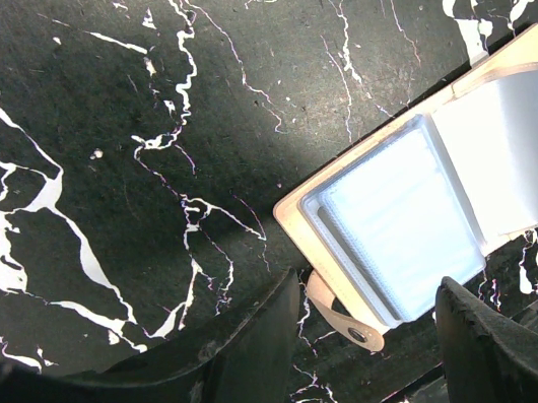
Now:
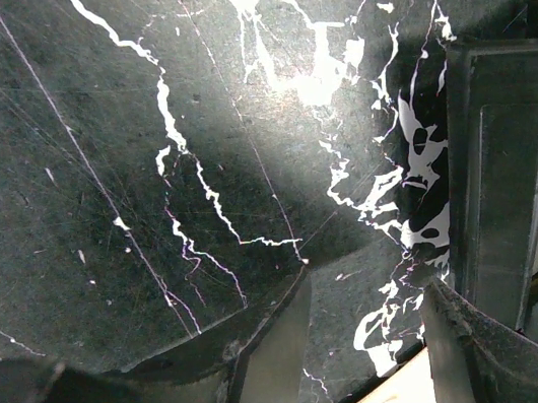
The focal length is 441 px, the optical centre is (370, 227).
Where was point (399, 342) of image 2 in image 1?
[489, 25]
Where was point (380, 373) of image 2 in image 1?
[472, 61]
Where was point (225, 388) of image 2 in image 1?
on the gripper
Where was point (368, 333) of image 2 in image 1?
out of view
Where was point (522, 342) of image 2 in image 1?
on the gripper
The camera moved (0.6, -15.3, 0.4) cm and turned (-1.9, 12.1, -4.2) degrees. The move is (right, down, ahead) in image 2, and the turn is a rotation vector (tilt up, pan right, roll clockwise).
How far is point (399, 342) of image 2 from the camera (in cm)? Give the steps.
In image 1: (489, 25)
Lens distortion: small
Corrected for the turn = (489, 25) rotated by (1.9, -12.1, 4.2) degrees = (409, 21)
Parallax in y = 21 − 342 = -321 px
Pixels from centre = 21 − 227 = -206 px
Depth = (focal length × move down − pixels from centre × move ahead) ÷ parallax = (441 × (-15.3) − (-206) × 0.4) ÷ (-321) = (-6747.3 − (-82.4)) ÷ (-321) = -6664.9 ÷ (-321) = 20.8 cm
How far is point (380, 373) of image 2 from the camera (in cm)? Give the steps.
In image 1: (472, 61)
Lens distortion: small
Corrected for the turn = (472, 61) rotated by (1.9, -12.1, 4.2) degrees = (390, 54)
Parallax in y = 54 − 373 = -319 px
Pixels from centre = 54 − 227 = -173 px
Depth = (focal length × move down − pixels from centre × move ahead) ÷ parallax = (441 × (-15.3) − (-173) × 0.4) ÷ (-319) = (-6747.3 − (-69.2)) ÷ (-319) = -6678.1 ÷ (-319) = 20.9 cm
